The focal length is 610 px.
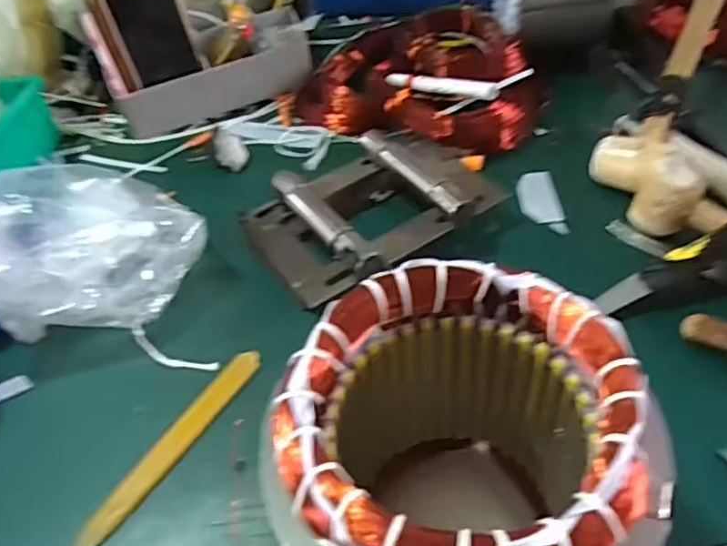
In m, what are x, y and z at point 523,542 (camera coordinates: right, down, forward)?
(0.048, 0.081, 0.183)

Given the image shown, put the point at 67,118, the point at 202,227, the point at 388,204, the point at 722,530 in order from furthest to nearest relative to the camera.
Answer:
the point at 67,118 → the point at 388,204 → the point at 202,227 → the point at 722,530

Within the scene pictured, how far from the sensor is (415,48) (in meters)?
0.682

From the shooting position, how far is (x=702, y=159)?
1.715 ft

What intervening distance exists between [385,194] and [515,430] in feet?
0.941

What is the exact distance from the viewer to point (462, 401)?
0.355 metres

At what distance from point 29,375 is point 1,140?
0.898 ft

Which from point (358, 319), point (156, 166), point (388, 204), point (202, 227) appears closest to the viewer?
point (358, 319)

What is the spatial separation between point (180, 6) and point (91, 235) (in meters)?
0.316

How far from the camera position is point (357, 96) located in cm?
70.0

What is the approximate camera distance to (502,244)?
0.518 m

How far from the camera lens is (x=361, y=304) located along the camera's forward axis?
0.841 ft

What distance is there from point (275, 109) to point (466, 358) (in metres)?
0.466

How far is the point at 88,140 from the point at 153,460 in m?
0.449

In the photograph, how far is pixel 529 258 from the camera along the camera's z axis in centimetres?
50.6

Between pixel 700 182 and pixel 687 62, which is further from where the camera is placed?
pixel 687 62

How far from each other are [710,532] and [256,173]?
0.492 m

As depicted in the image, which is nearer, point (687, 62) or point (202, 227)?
point (202, 227)

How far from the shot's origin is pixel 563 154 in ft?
1.959

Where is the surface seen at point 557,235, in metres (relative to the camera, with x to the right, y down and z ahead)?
(0.167, -0.033, 0.526)

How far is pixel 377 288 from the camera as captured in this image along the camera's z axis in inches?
10.16

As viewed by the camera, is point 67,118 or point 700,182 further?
point 67,118

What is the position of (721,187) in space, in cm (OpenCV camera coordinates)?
(30.8, -7.3, 52.1)
